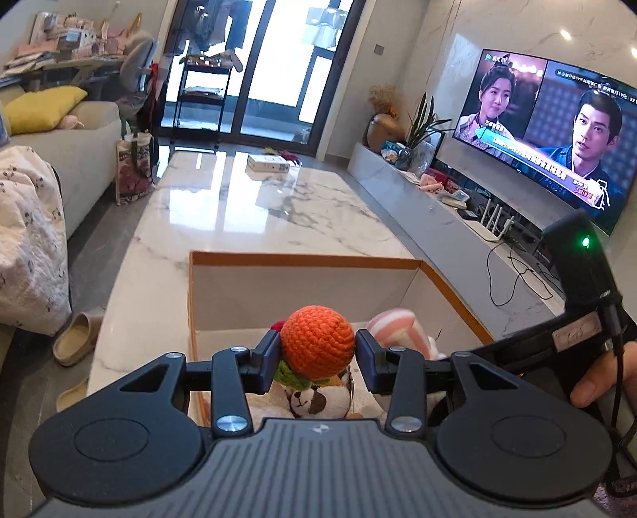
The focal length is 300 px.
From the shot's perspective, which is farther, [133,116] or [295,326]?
[133,116]

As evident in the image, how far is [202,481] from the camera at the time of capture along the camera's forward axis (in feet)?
0.134

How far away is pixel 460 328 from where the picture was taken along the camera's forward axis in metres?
0.331

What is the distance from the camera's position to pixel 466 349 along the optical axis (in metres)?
0.317

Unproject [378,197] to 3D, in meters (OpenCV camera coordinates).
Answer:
(0.459, -0.537, 2.276)

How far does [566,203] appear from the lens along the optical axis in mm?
1042

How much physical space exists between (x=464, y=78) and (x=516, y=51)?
510 millimetres

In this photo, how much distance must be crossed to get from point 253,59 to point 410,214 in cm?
201.9

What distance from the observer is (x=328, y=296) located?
364mm

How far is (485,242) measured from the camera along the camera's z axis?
1292 mm

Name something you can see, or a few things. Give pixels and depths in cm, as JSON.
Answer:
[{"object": "long white marble table", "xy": [254, 207], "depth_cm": 65.2}, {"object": "small panda-like plush", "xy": [314, 401], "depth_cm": 23.6}, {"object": "TV", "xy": [546, 132], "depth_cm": 102.2}, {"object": "orange crocheted ball toy", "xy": [317, 341], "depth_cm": 13.4}, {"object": "small white carton", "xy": [267, 163], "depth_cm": 86.5}]

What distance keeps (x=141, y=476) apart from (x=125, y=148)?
4.974ft

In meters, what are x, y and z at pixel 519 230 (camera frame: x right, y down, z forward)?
(1.058, -0.183, 1.310)

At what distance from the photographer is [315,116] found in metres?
2.752

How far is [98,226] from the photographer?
1.028 meters

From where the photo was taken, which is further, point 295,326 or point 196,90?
point 196,90

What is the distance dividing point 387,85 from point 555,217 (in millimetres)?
1978

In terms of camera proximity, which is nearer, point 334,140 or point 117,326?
point 117,326
